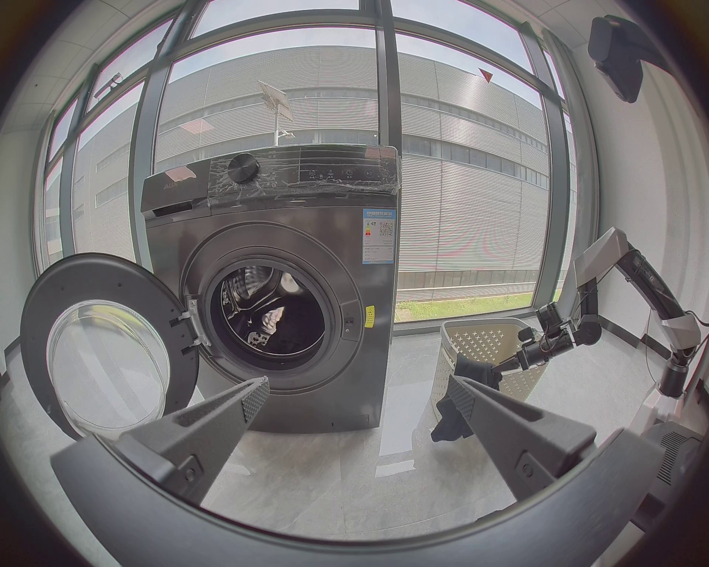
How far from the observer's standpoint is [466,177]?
3.029 ft

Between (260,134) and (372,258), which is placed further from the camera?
(260,134)

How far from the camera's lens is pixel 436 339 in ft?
3.614

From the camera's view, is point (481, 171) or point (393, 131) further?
point (481, 171)

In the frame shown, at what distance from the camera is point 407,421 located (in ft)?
1.980

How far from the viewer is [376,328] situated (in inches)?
17.04

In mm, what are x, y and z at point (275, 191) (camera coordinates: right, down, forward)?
(-143, -166, 313)

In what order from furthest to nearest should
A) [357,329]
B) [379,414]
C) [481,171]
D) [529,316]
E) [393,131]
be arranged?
[529,316], [481,171], [393,131], [379,414], [357,329]

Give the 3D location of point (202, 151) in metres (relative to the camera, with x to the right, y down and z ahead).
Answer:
(-0.847, -0.736, 0.759)

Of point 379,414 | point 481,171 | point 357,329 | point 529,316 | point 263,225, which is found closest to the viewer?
point 263,225

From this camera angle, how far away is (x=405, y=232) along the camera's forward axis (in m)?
0.992

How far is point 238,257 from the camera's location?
1.168 feet

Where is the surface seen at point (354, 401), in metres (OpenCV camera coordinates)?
(0.000, 0.348, 0.508)

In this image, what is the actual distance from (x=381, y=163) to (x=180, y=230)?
438 mm

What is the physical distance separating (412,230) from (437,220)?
6.55 inches

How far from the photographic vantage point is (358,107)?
78.4 centimetres

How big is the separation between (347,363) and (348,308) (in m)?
0.154

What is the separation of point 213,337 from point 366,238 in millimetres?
440

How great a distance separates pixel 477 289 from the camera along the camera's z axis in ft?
3.969

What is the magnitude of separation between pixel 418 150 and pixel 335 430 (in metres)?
1.296

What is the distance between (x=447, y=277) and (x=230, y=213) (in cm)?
117.6

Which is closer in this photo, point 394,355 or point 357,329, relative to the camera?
point 357,329

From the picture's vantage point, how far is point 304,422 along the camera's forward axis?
0.522m
